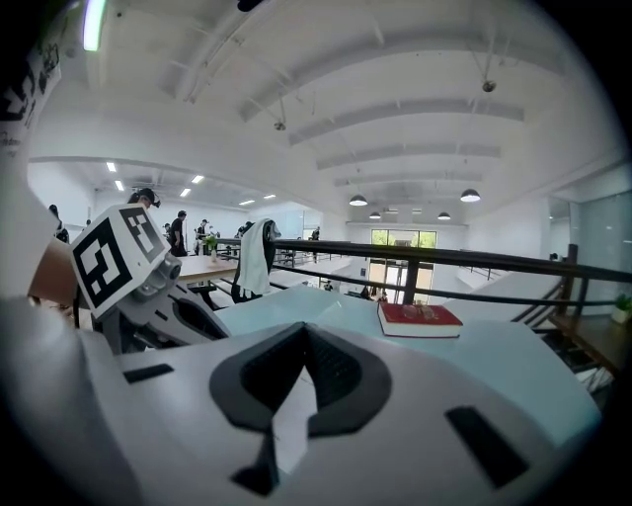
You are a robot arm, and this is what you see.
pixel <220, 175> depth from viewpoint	2.661 metres
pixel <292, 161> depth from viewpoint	3.905 metres
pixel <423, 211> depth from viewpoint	4.791 metres
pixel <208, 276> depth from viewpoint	1.065 metres
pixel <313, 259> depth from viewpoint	5.136 metres
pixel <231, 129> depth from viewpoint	2.489 metres
